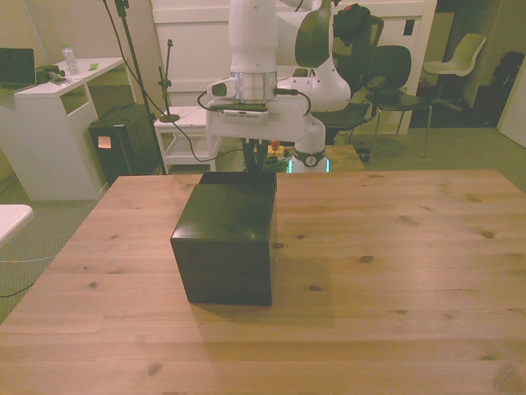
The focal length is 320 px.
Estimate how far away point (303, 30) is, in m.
0.57
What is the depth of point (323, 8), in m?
0.61
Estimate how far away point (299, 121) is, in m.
0.59
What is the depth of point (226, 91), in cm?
59.1
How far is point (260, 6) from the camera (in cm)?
51.4
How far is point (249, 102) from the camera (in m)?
0.59
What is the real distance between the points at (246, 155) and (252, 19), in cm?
24.8
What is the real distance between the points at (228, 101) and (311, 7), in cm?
31.3
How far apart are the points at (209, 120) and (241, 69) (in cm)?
12.8
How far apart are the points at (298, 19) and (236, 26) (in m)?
0.13
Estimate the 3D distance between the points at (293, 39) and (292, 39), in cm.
0.4
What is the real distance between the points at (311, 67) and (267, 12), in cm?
14.1
